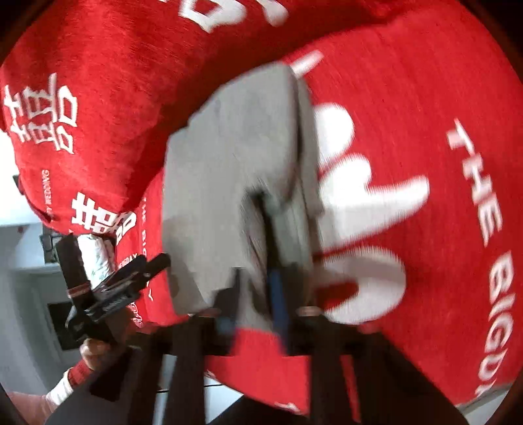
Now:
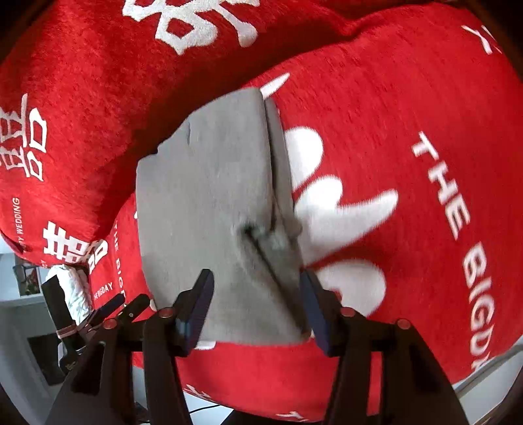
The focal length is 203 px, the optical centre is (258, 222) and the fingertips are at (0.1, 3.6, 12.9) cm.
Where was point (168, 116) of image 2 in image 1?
[197, 91]
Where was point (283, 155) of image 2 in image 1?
[310, 132]
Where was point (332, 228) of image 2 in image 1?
[357, 213]
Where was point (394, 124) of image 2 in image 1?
[429, 110]
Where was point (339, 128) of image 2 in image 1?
[370, 108]
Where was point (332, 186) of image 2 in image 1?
[360, 168]
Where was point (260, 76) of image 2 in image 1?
[289, 53]
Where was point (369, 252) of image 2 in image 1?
[393, 244]
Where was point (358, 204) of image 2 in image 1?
[385, 190]
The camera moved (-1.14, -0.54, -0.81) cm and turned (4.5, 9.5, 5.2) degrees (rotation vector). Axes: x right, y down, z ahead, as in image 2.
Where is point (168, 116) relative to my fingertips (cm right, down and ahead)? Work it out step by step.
Match in image 1: (197, 91)
Lens distortion: too large to triangulate
Estimated depth ≈ 23.1 cm
Right of the camera ≈ -12.4 cm
Down from the camera ≈ -14.6 cm
Offset = (right, down, depth) − fingertips = (-12.4, -14.6, 23.1) − (0.1, 3.6, 12.9) = (-12.5, -18.2, 10.2) cm
Between the fingers? no
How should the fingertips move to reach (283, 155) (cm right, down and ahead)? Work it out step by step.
Match in image 1: (310, 132)
Lens distortion: too large to triangulate
Estimated depth ≈ 17.6 cm
Right of the camera ≈ 2.2 cm
Down from the camera ≈ -6.1 cm
Offset = (right, down, depth) − fingertips = (2.2, -6.1, 17.6) − (0.1, 3.6, 12.9) = (2.1, -9.7, 4.7) cm
Between the fingers? no
